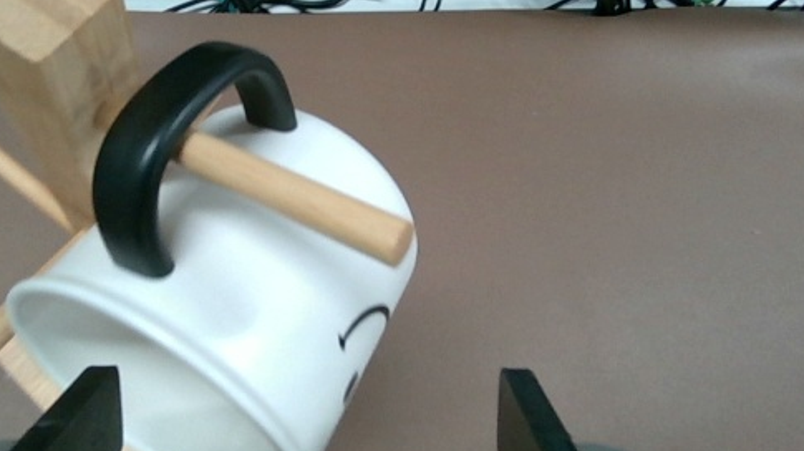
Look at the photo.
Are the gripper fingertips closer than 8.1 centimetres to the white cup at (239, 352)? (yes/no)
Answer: Yes.
